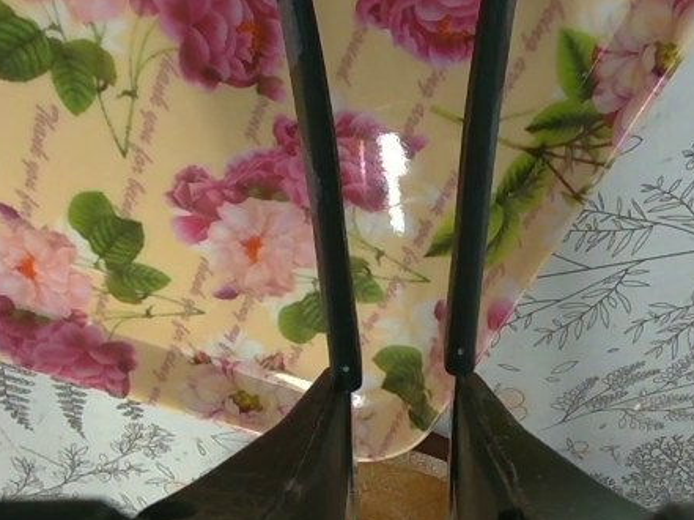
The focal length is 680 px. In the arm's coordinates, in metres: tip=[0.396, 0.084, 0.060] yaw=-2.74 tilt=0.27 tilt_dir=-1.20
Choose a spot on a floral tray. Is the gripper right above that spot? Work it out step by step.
Floral tray: at (22, 185)
Spot straight below the gripper: (402, 256)
Offset right in the image: about -0.099 m
Offset up in the image: about 0.023 m
Image right, in the arm's axes = (cos(yaw), sin(yaw)) = (cos(-2.74), sin(-2.74)) = (-0.920, -0.391)
Image up, in the arm's axes = (-sin(yaw), cos(yaw)) = (0.391, -0.920)
Move = offset right * image right + offset up * image up = -0.099 * (-0.920, -0.391) + 0.023 * (0.391, -0.920) = (0.100, 0.018) m
New position = tip + move = (0.396, 0.084) + (0.100, 0.018) = (0.496, 0.102) m
Length of the move = sqrt(0.100^2 + 0.018^2) = 0.102 m
Lined up (within 0.02 m)? 0.102 >= 0.02, so no
